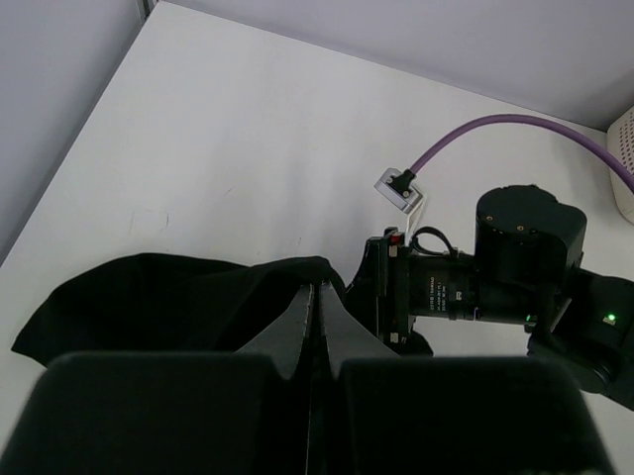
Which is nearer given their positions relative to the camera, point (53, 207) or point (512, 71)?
point (53, 207)

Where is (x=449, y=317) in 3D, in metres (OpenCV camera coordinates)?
(0.114, 0.068, 0.343)

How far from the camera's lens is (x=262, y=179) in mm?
535

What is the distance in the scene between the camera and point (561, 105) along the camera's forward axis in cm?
72.1

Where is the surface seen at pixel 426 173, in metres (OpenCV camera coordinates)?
(0.165, -0.104, 0.601)

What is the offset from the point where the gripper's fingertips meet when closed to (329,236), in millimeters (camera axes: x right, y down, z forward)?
(14, -24, 370)

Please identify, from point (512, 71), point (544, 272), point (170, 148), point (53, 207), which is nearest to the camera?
point (544, 272)

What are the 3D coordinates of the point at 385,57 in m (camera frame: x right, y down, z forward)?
(0.116, -0.325, 0.683)

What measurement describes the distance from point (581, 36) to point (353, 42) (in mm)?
360

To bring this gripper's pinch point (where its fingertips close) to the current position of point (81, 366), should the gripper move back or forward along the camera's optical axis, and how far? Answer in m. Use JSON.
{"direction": "back", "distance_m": 0.116}

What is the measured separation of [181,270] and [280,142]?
239mm

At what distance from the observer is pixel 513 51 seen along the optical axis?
0.64 meters

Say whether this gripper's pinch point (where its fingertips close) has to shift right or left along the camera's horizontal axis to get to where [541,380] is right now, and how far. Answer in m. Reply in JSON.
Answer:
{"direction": "right", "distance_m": 0.021}

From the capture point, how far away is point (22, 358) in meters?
0.39

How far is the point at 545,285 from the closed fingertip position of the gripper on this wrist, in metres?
0.21

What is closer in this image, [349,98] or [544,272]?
[544,272]

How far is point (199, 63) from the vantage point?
600 millimetres

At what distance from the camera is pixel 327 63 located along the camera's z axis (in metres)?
0.66

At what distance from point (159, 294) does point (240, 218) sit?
0.447 ft

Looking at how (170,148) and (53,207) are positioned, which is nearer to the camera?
(53,207)

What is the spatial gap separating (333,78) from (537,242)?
0.48 meters

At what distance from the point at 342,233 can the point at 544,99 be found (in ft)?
1.64

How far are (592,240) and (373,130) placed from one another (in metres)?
0.39

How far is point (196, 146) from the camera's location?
53.6 cm

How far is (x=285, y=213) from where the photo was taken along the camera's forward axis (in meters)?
0.52

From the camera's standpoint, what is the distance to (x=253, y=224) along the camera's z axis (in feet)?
1.65

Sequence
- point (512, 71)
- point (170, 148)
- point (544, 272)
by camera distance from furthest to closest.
1. point (512, 71)
2. point (170, 148)
3. point (544, 272)
